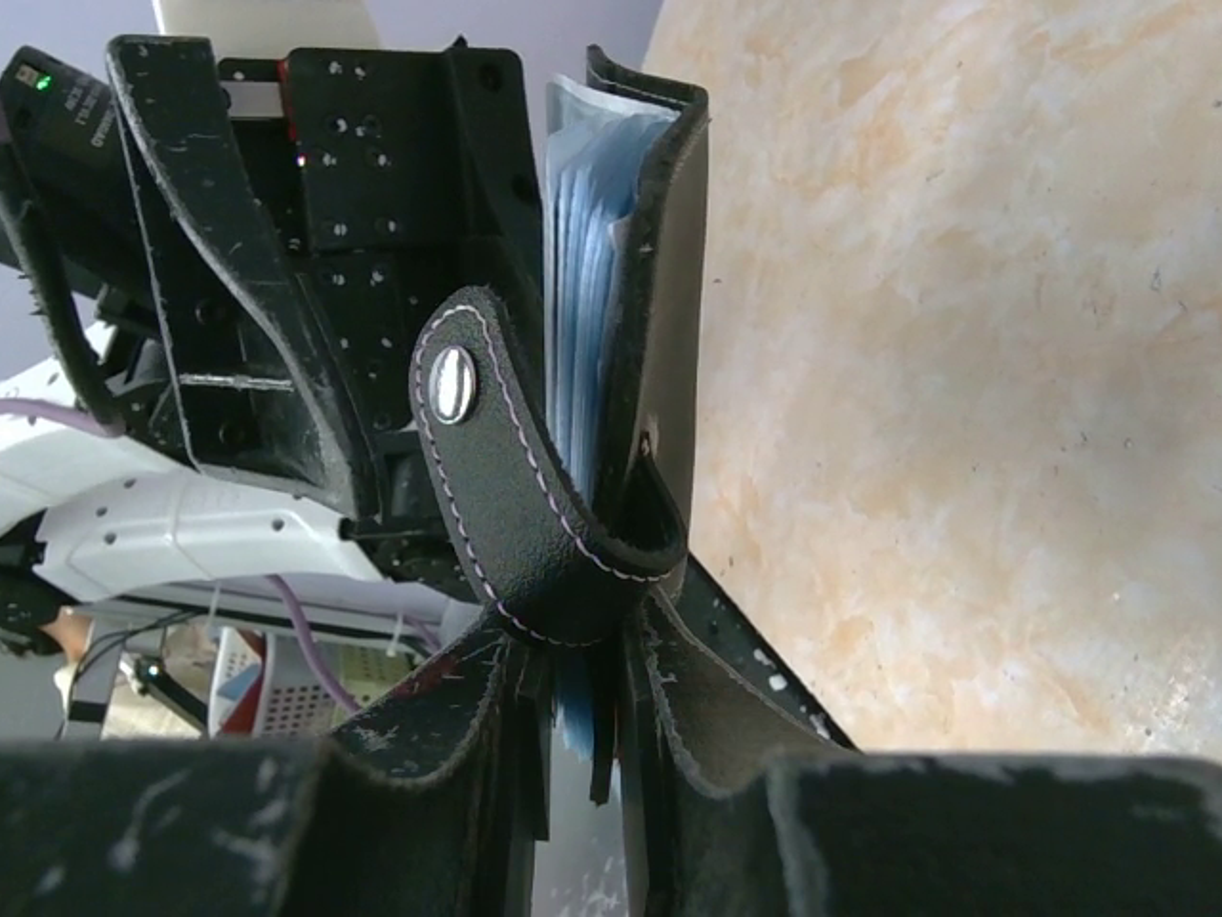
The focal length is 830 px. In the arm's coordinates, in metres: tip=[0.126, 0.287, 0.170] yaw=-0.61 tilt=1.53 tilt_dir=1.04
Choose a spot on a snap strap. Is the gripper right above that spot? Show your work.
Snap strap: at (451, 383)
Going straight down, the gripper lands at: (1157, 703)
Gap right in the picture ≈ 0.035 m (measured in the arm's xy plane; from this camera angle, the point appears left of the landing spot)
Gap up in the picture ≈ 0.006 m
Picture right, in the arm's axes = (cos(yaw), sin(yaw)) = (cos(-0.61), sin(-0.61)) = (0.820, -0.573)
Picture up, in the arm's axes = (-sin(yaw), cos(yaw)) = (0.573, 0.820)
Move = gap right · picture right + gap up · picture up = 0.035 · (0.820, -0.573) + 0.006 · (0.573, 0.820) = (0.032, -0.015) m
Target = tip + move = (0.126, 0.287) + (0.032, -0.015) = (0.158, 0.272) m
Distance to move = √(0.032² + (-0.015)²) = 0.035 m
Lined up (within 0.02 m)? 0.035 ≥ 0.02, so no
